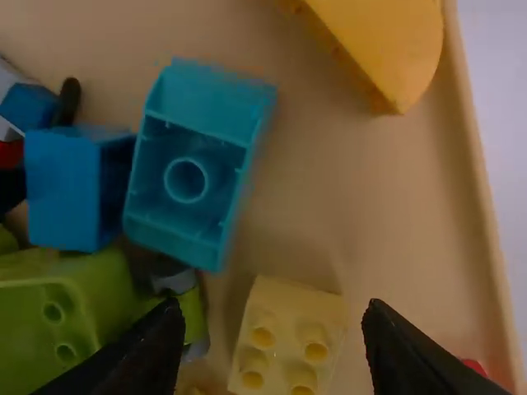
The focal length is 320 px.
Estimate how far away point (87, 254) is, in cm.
9.2
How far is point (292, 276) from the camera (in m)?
0.116
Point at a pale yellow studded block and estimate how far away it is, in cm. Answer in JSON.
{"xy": [284, 341], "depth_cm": 10.0}
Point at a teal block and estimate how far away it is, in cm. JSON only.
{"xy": [193, 160], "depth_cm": 8.9}
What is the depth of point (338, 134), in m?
0.102
